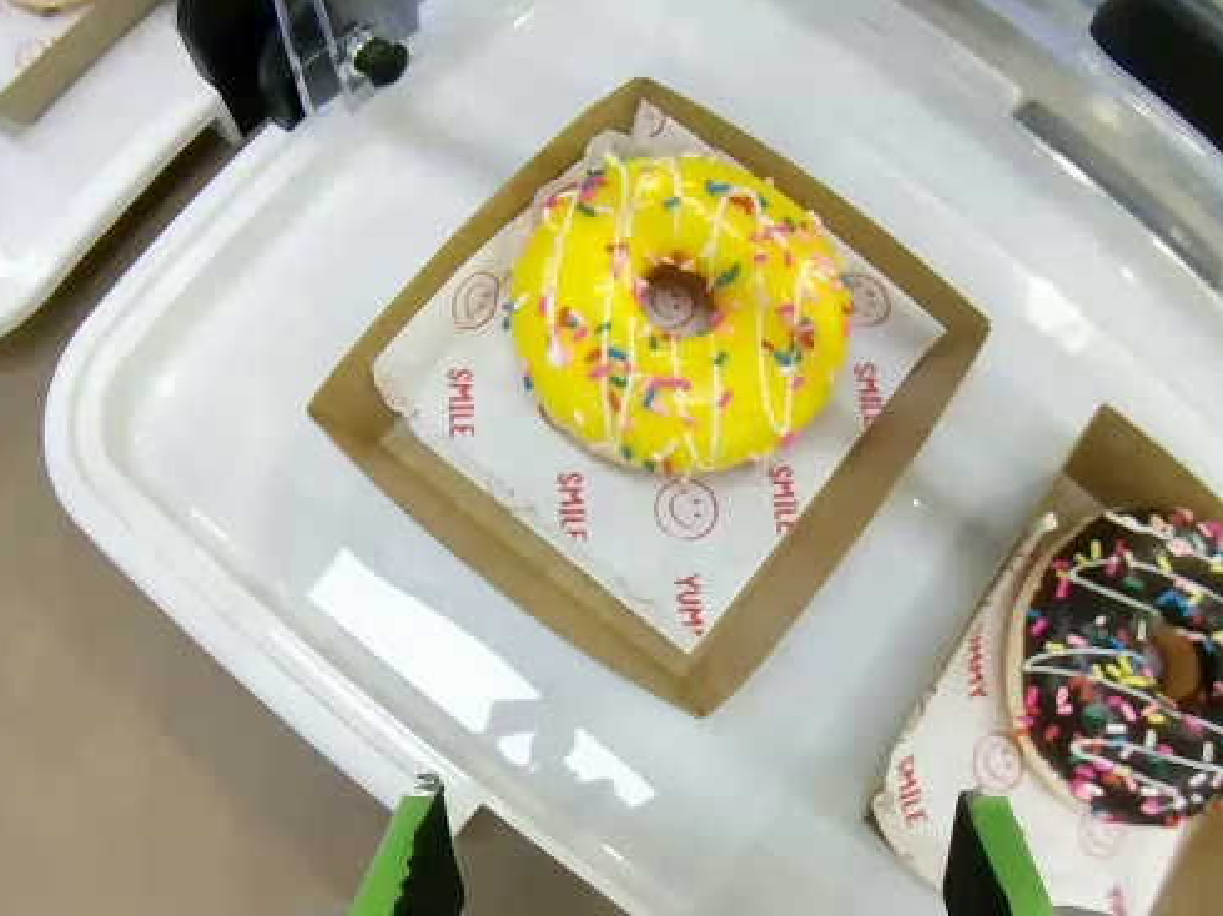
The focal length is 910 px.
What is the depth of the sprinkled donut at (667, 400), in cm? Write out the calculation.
Physical span ≈ 8.9 cm
Edges: (519, 254), (835, 373)
Span in pixels = √((835 - 519)² + (373 - 254)²) = 338 px
Distance from the camera = focal length · physical span / span in pixels = 910 · 8.9 / 338 = 24.0 cm
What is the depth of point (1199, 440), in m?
0.276
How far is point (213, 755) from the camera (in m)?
0.234
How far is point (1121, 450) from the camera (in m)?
0.240
